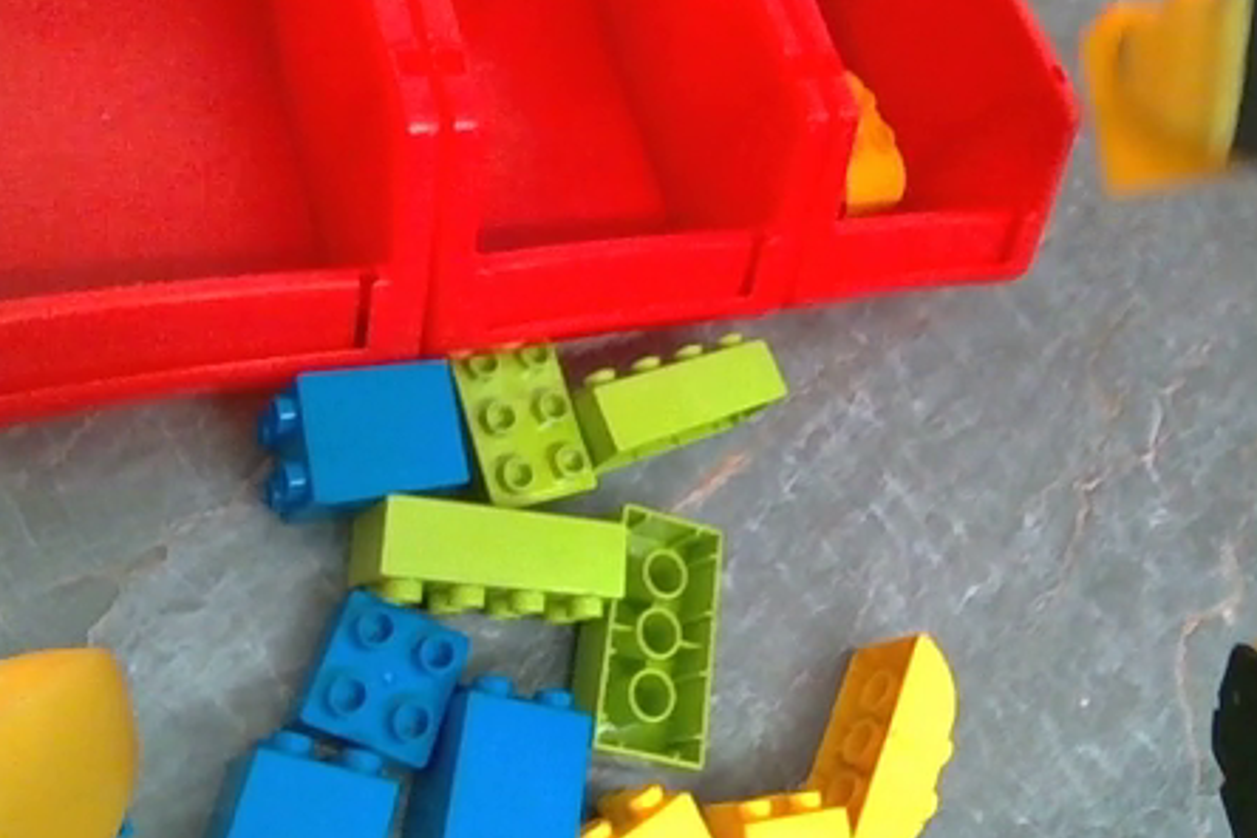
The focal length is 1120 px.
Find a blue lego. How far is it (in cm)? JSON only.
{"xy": [499, 796], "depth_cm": 24.7}
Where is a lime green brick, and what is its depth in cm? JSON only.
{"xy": [423, 553], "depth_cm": 26.2}
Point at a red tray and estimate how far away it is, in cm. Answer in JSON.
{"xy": [264, 29], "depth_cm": 33.2}
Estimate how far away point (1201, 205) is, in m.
0.560
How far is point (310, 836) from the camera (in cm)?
22.7
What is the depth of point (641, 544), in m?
0.314
